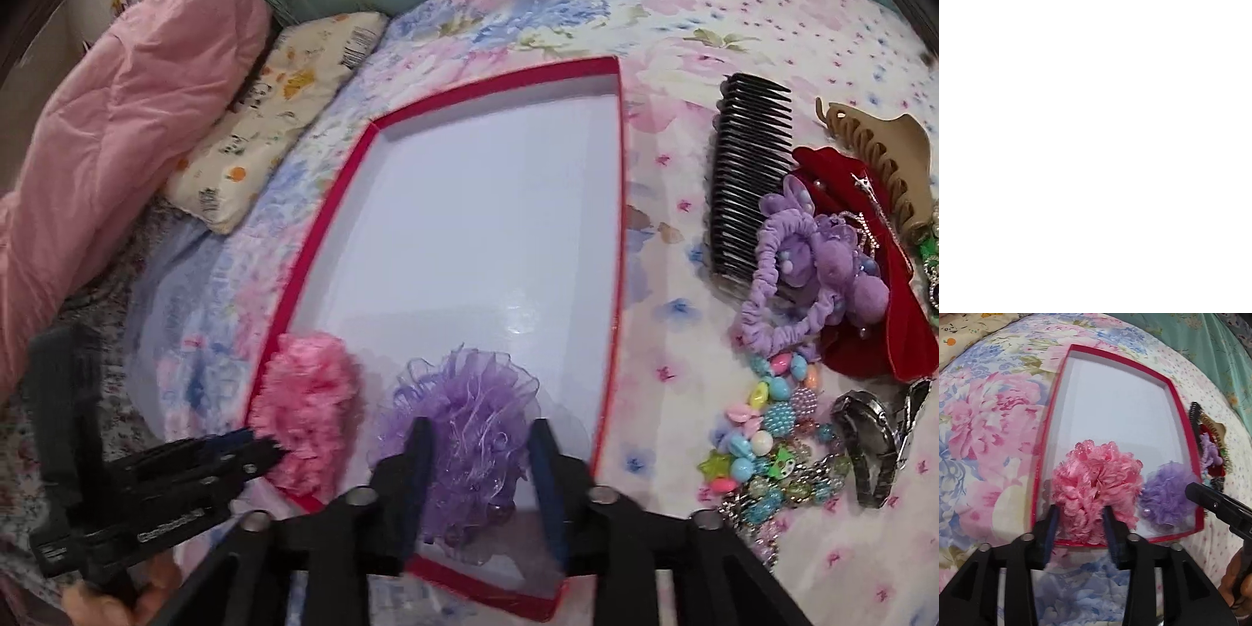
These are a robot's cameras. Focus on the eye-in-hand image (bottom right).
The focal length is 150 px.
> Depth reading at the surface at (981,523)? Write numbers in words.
Ten centimetres.
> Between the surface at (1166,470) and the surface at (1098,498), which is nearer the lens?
The surface at (1098,498).
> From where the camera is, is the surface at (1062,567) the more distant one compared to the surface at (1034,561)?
Yes.
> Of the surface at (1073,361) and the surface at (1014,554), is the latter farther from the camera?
No.
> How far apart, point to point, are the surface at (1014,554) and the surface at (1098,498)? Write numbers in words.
Seven centimetres.
